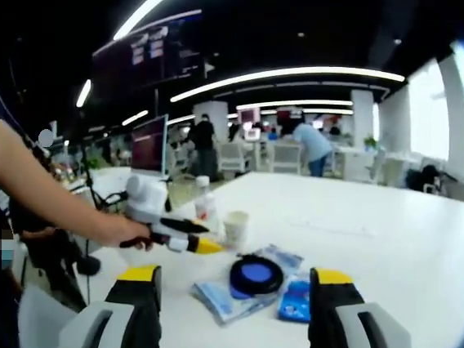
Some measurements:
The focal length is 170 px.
Need to know how long the paper cup is before moving on.
1. 10cm
2. 19cm
Answer:
1. 10cm
What's the actual width across the paper cup?
1. 5cm
2. 3cm
Answer:
1. 5cm
